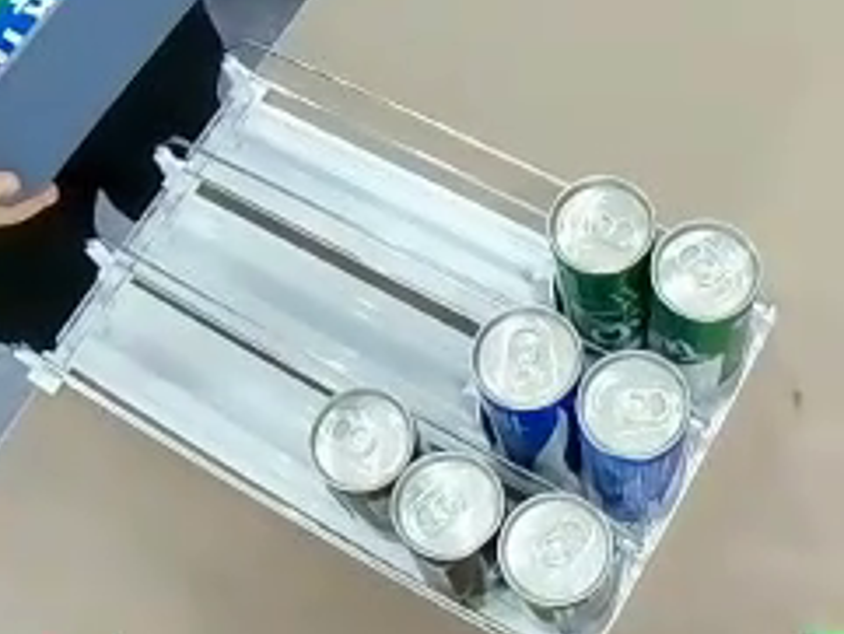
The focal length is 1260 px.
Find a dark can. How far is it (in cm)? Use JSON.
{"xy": [597, 222], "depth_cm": 60.0}
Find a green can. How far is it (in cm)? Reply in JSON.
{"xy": [709, 264], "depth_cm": 58.3}
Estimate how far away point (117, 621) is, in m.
0.691
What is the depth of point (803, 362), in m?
0.705
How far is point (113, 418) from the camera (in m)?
0.741
